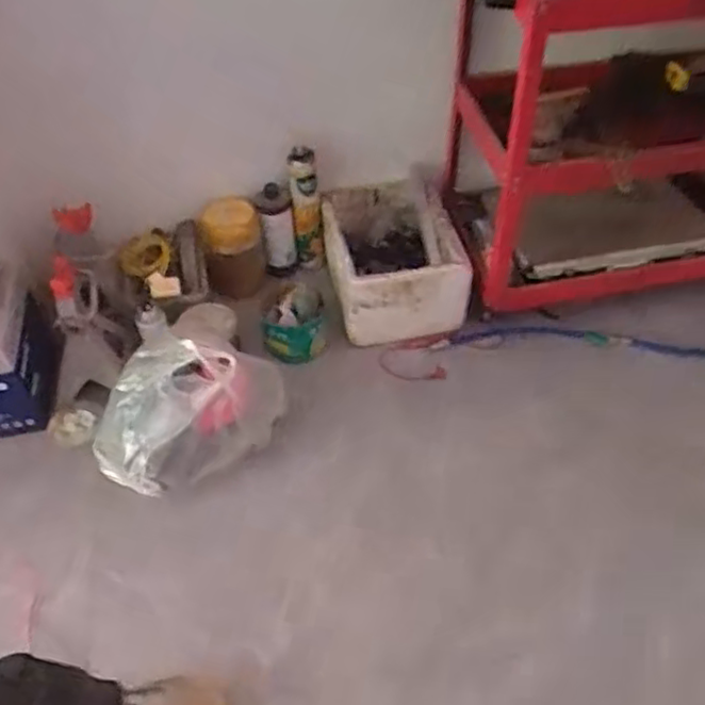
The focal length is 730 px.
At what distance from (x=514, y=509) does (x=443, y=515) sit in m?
0.133

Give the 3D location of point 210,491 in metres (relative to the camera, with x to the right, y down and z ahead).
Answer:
(-0.252, 0.246, 1.288)

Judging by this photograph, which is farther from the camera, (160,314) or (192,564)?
(160,314)

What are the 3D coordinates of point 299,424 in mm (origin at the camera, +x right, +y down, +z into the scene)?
(-116, 158, 1602)

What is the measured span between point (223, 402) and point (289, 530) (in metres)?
0.253

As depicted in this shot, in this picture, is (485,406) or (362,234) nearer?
(485,406)

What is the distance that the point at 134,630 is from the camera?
1.137 metres

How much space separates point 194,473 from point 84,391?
0.280 meters

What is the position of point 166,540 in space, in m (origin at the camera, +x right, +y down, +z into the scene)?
(-0.314, 0.318, 1.229)

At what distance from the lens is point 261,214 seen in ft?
5.009

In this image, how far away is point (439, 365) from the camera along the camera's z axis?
1.478m

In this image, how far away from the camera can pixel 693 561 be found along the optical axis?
4.042 feet

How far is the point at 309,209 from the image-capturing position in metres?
1.521

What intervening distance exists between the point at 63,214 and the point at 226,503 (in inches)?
24.56

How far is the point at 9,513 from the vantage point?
1202 mm

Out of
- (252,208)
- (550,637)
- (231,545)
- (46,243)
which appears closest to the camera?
(550,637)

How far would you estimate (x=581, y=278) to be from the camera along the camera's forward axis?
1.501 m

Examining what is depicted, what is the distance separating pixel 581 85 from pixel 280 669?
1.214 meters

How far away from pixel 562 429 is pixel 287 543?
0.577m

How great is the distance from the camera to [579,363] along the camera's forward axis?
1.476 meters

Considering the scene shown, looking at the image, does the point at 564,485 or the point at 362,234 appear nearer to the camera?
the point at 564,485

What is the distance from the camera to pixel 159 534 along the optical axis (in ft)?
4.046

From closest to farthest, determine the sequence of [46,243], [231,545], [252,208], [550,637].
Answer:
1. [550,637]
2. [231,545]
3. [46,243]
4. [252,208]
